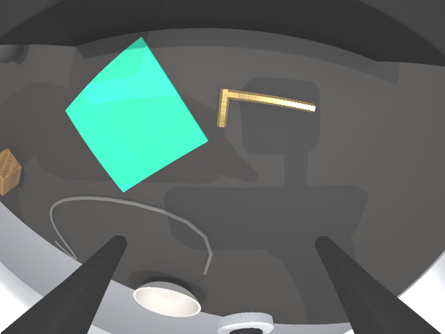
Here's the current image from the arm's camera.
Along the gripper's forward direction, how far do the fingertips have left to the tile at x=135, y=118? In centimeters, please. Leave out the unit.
5
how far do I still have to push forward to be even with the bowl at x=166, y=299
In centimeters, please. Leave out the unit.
8
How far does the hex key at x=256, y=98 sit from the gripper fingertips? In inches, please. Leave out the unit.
3
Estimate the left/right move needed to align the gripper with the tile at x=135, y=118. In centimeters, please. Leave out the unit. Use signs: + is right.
-5
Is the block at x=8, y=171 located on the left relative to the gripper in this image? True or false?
True
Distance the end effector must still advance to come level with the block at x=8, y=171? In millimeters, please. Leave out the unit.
37
